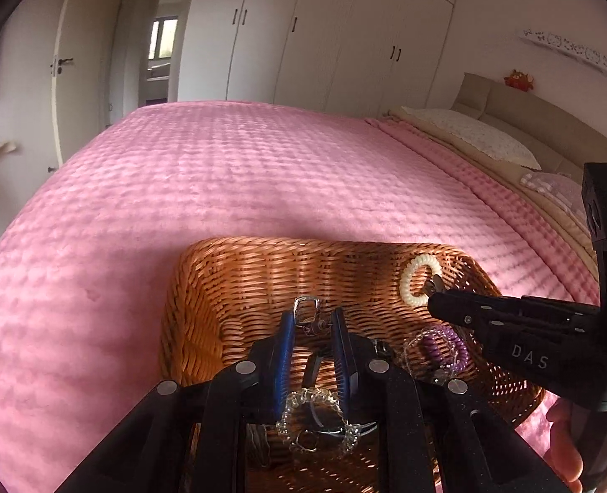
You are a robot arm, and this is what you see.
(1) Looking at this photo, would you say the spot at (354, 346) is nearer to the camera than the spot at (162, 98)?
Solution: Yes.
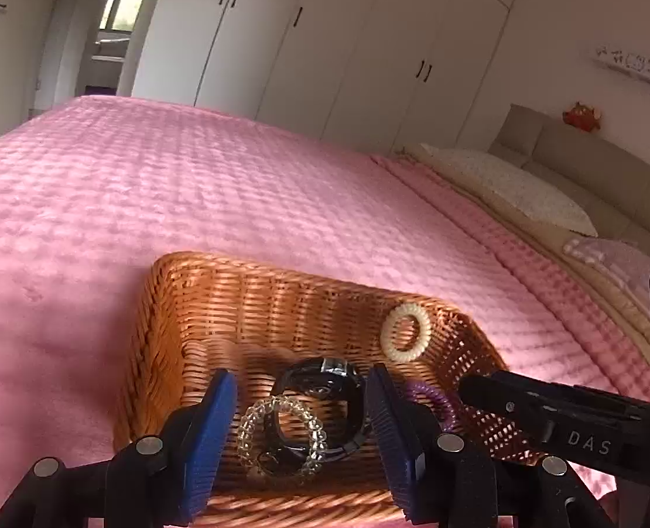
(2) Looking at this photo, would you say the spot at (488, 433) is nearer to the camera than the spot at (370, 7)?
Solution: Yes.
